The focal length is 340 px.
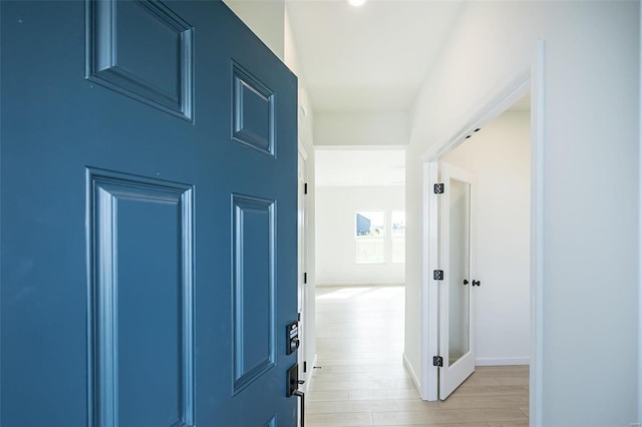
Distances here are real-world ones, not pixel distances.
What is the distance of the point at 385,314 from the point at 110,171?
6220 millimetres

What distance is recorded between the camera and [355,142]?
12.2 ft

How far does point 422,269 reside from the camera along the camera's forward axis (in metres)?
2.97

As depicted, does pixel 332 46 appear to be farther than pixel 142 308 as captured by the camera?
Yes

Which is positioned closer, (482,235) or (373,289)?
(482,235)

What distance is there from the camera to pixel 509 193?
3.82 metres

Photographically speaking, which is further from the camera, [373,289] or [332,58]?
[373,289]

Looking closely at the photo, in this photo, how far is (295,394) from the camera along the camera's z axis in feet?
3.81

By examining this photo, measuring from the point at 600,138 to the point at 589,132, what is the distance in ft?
0.11

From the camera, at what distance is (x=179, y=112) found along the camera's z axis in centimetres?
69

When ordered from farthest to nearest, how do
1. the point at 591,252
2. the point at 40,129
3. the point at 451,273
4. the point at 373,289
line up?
the point at 373,289, the point at 451,273, the point at 591,252, the point at 40,129

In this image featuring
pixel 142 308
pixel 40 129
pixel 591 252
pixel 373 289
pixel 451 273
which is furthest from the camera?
pixel 373 289

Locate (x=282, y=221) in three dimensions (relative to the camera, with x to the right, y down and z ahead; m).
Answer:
(-0.13, 0.02, 1.11)

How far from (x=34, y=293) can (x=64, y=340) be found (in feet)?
0.27

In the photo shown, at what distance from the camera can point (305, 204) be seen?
311 centimetres

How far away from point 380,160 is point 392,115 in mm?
2564

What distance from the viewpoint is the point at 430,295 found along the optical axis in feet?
9.59

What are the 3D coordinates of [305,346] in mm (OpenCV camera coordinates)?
(-138, 1182, 3027)

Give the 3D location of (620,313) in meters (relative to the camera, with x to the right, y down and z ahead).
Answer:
(0.88, 0.29, 1.00)

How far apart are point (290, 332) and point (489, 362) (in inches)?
137

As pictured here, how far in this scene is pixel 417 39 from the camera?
7.33 ft

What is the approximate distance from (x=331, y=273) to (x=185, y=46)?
9119mm

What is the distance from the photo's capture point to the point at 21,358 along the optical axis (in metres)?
0.43
